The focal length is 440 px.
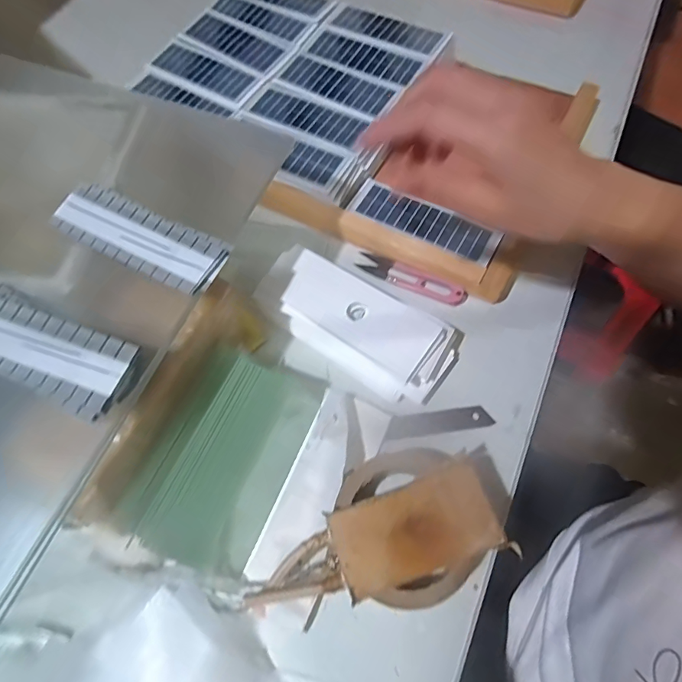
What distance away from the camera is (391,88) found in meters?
0.462

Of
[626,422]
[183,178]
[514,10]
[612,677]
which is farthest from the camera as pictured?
[626,422]

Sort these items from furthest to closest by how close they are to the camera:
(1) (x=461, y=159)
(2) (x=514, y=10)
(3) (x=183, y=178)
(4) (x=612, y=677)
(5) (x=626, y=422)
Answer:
1. (5) (x=626, y=422)
2. (2) (x=514, y=10)
3. (3) (x=183, y=178)
4. (4) (x=612, y=677)
5. (1) (x=461, y=159)

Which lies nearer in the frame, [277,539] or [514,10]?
[277,539]

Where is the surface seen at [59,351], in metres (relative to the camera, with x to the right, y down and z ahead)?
(-0.162, 0.006, 0.252)

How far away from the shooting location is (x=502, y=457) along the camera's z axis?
0.330 meters

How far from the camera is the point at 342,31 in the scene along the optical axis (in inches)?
19.79

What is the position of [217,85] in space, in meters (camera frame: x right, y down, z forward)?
(-0.136, -0.283, 0.485)

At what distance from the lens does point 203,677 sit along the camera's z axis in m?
0.260

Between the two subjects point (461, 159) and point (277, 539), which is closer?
point (461, 159)

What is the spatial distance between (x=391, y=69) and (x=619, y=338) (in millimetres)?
852

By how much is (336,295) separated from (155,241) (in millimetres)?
138

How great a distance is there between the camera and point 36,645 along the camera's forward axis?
27.1 centimetres

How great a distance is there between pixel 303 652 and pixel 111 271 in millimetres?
283

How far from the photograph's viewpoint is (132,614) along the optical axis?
271 millimetres

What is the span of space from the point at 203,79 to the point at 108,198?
0.878ft

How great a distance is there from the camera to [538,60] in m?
0.641

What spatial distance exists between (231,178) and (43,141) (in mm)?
153

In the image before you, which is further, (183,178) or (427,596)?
(183,178)

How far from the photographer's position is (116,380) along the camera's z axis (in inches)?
9.57

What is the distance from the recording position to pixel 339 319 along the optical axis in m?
0.340

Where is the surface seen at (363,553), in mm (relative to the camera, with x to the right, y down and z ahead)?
(13, 125, 260)

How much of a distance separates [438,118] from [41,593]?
1.274 feet
